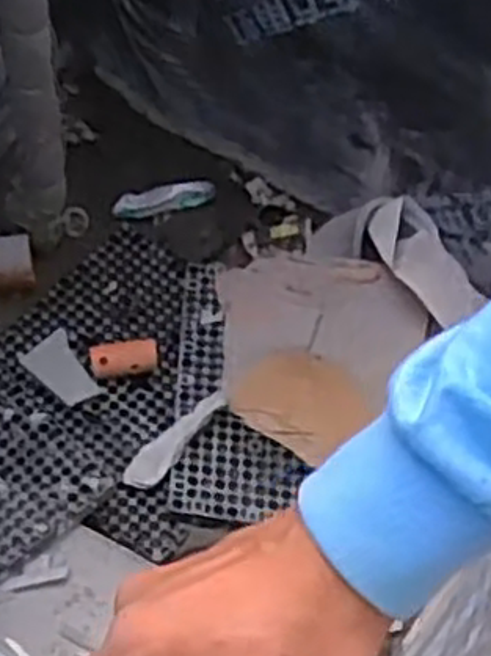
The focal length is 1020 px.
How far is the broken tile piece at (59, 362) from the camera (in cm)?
178.0
